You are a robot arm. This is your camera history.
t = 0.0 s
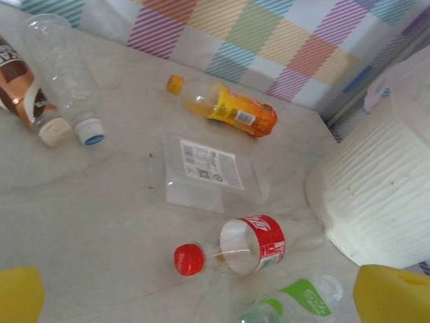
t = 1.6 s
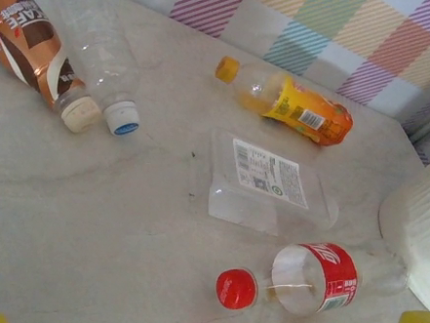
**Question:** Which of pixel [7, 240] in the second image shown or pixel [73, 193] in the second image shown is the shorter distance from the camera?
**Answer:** That would be pixel [7, 240] in the second image shown.

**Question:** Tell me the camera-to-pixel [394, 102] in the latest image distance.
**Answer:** Pixel [394, 102] in the latest image sits about 79.5 centimetres away.

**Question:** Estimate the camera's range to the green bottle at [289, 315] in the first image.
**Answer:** Roughly 29.6 centimetres.

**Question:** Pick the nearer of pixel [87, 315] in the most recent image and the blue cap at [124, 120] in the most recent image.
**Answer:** I'd say pixel [87, 315] in the most recent image.

